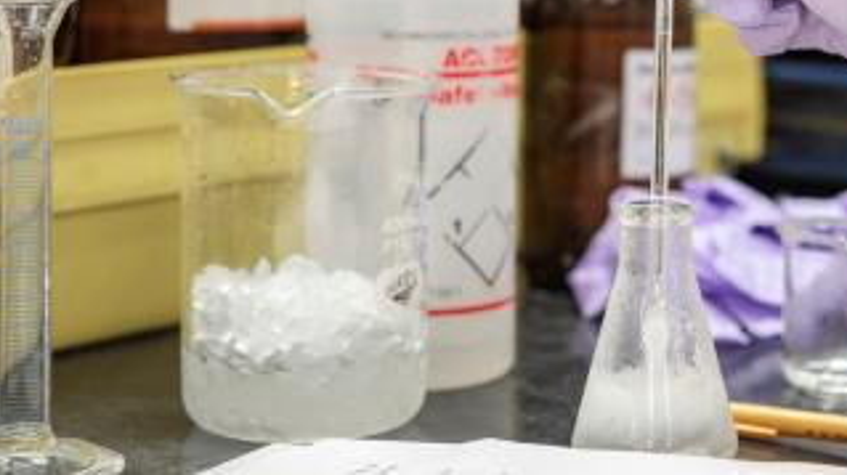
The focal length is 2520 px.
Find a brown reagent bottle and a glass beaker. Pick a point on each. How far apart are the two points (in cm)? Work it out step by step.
Brown reagent bottle: pixel (590, 88), depth ≈ 119.4 cm
Glass beaker: pixel (301, 250), depth ≈ 97.8 cm
Gap across the image ≈ 11.4 cm
Depth gap = 119.4 - 97.8 = 21.6 cm
Total distance = √(gap across the image² + depth gap²) = √(11.4² + 21.6²) = 24.4 cm
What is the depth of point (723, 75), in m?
1.406
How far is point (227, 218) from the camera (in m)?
0.975
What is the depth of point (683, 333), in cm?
89.5
